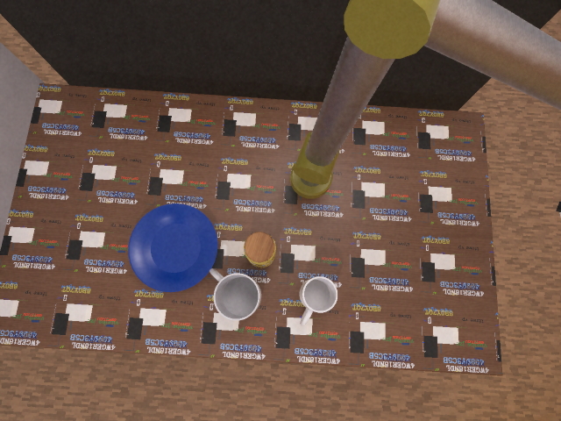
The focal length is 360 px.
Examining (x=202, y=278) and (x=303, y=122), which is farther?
(x=303, y=122)

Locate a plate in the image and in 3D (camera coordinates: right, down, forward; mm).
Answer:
(173, 247), at (-241, 84, 810)

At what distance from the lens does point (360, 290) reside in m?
0.801

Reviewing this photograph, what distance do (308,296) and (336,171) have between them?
0.977 feet

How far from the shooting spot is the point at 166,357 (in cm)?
146.9

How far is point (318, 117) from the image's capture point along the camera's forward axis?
548 millimetres

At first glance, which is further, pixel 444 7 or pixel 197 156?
pixel 197 156

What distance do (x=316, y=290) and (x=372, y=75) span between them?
1.697 ft

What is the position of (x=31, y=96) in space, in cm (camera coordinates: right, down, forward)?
(-60.1, -27.6, 87.1)

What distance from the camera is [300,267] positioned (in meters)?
0.810

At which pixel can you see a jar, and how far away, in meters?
(259, 249), 0.691 meters

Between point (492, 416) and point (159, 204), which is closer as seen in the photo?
point (159, 204)

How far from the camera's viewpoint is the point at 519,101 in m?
1.764

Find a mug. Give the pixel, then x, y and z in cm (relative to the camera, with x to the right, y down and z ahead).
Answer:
(317, 296), at (8.2, 18.9, 79.2)

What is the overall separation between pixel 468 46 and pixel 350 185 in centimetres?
52.7

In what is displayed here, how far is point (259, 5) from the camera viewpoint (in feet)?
2.365

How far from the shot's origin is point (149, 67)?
3.114 feet

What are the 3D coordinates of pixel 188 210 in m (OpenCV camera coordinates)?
(-0.206, -0.001, 0.813)

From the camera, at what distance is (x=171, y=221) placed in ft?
2.693

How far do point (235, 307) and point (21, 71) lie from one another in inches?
28.77
